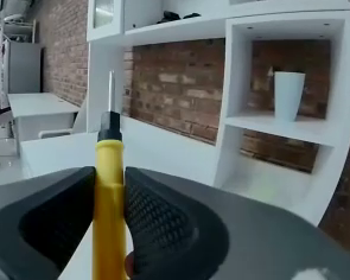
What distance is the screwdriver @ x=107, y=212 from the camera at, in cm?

10.7cm

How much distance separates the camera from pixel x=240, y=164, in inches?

27.7in

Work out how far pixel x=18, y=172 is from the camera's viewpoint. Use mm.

1529mm

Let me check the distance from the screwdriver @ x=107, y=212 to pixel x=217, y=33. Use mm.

654mm

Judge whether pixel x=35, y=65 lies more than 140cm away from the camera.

Yes

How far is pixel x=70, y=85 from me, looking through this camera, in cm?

163.6cm

